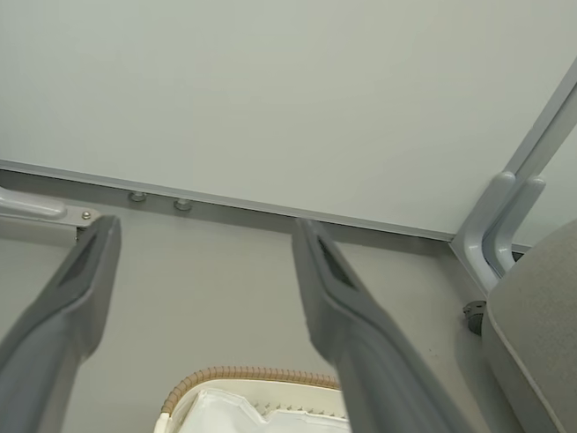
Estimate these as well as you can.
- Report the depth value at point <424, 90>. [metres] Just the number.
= 0.802
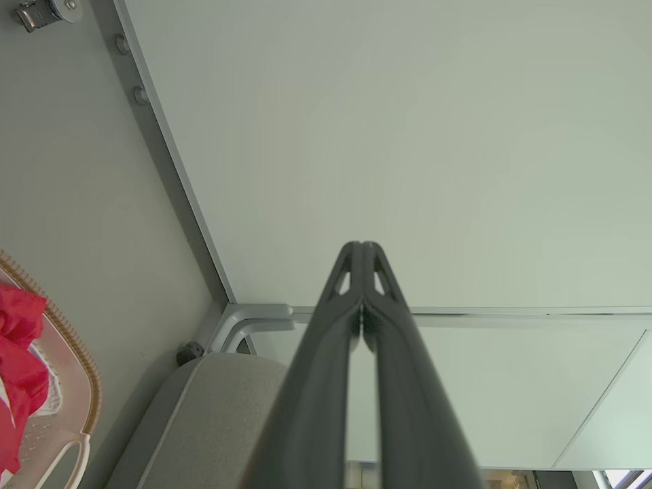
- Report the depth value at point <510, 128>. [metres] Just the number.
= 0.595
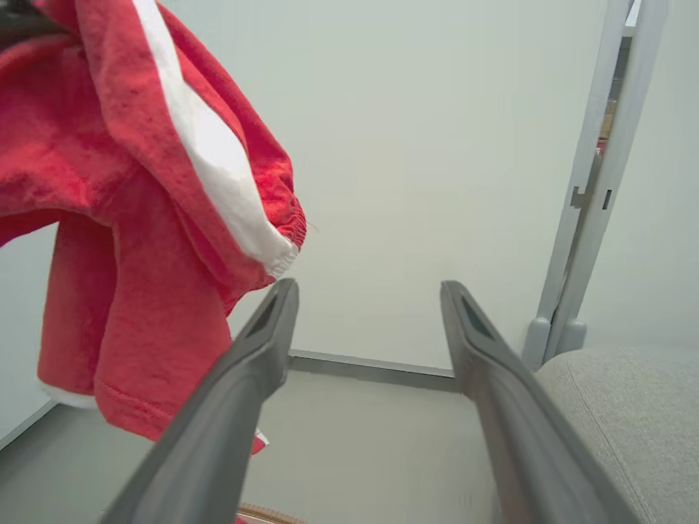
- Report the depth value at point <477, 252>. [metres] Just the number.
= 0.724
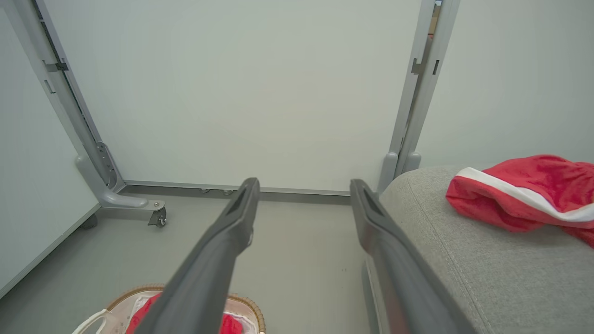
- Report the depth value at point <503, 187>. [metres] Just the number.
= 0.259
